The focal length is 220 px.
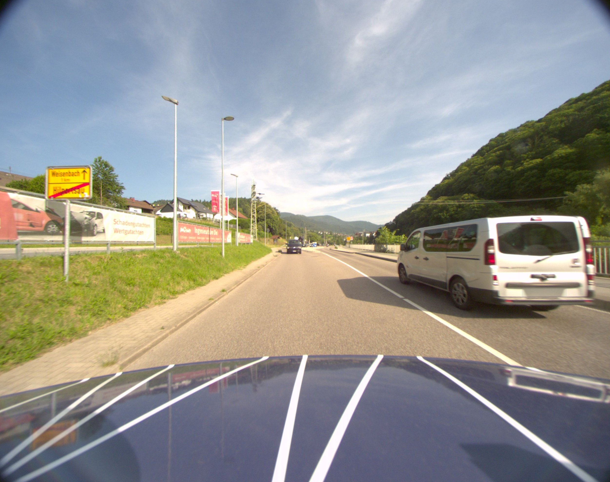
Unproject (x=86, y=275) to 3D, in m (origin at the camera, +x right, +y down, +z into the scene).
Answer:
(-4.81, 0.76, 4.90)

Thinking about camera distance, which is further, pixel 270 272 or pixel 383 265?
pixel 383 265

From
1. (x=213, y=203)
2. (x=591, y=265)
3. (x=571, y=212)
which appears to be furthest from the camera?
(x=571, y=212)

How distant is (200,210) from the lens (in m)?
78.5

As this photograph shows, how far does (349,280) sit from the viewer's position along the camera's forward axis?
944 cm

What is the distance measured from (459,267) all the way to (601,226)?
83.1 inches

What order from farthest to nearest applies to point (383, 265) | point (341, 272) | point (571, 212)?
point (571, 212) → point (383, 265) → point (341, 272)

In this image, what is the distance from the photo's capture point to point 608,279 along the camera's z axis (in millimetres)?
2754

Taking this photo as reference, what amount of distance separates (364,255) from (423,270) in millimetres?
20160

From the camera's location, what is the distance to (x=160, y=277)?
22.0 ft

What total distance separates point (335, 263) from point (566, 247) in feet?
44.7

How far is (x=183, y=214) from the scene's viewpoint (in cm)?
7574

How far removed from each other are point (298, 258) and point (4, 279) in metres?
18.6

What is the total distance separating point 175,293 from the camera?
6527mm

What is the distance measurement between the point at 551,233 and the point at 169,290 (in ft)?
26.8

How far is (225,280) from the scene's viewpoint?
9314 millimetres

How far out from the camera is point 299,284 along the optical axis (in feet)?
28.6

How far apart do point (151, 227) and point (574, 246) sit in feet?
33.8

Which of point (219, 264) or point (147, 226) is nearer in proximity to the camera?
point (147, 226)

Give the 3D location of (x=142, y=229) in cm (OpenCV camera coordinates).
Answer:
(-545, -38, 750)

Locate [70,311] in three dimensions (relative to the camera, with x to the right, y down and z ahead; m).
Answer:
(-4.13, 1.24, 3.92)

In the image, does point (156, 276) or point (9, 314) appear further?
point (156, 276)

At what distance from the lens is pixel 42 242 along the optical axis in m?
4.47
